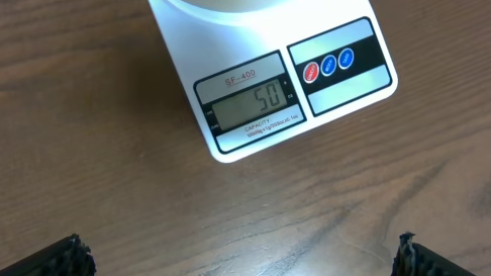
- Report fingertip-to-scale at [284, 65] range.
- about 170mm
